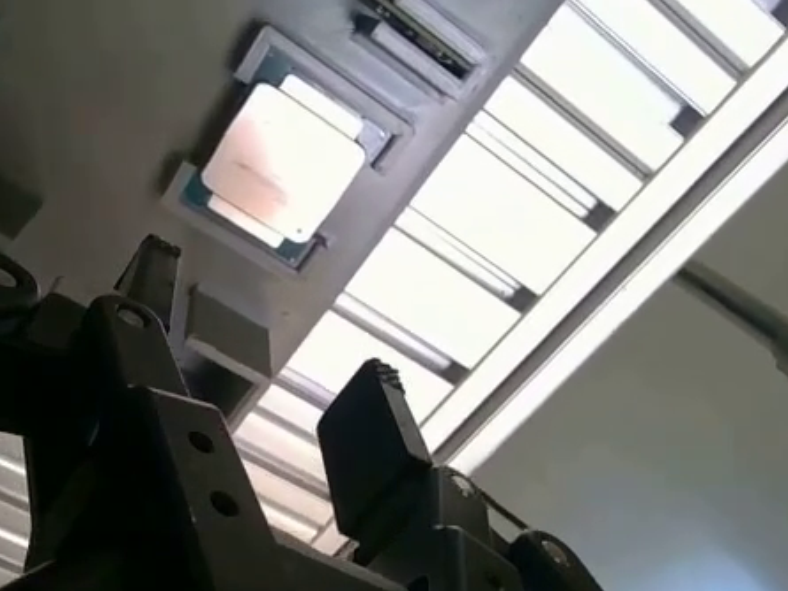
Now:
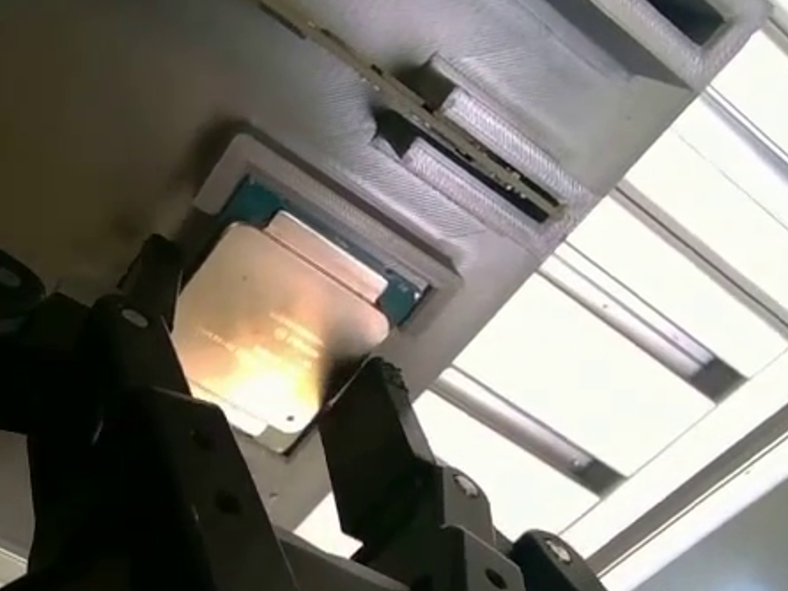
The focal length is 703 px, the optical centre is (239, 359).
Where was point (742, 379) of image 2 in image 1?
[615, 214]
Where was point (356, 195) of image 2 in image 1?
[341, 72]
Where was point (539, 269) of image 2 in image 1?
[467, 131]
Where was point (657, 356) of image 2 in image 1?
[558, 202]
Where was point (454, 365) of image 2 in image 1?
[411, 205]
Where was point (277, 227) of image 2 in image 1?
[288, 85]
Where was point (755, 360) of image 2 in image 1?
[622, 198]
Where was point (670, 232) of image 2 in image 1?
[555, 103]
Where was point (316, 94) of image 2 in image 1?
[314, 3]
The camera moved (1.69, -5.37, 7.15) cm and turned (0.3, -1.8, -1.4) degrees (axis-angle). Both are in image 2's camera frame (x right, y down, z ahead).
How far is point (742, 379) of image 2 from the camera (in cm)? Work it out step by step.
Match in image 1: (615, 214)
Lens distortion: small
Corrected for the turn = (615, 214) rotated by (-0.3, 1.8, 1.4) degrees = (647, 225)
Parallax in y = 225 - 379 = -154 px
Pixels from centre = 225 - 359 = -134 px
Depth = (focal length * move down - pixels from centre * move ahead) / parallax = (703 * (-5.37) - (-134) * 7.15) / (-154) = (-3775.11 - (-958.1)) / (-154) = -2817.01 / (-154) = 18.3 cm
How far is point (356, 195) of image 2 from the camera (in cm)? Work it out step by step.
Match in image 1: (341, 72)
Lens distortion: small
Corrected for the turn = (341, 72) rotated by (-0.3, 1.8, 1.4) degrees = (370, 78)
Parallax in y = 78 - 195 = -117 px
Pixels from centre = 78 - 359 = -281 px
Depth = (focal length * move down - pixels from centre * move ahead) / parallax = (703 * (-5.37) - (-281) * 7.15) / (-117) = (-3775.11 - (-2009.15)) / (-117) = -1765.96 / (-117) = 15.1 cm
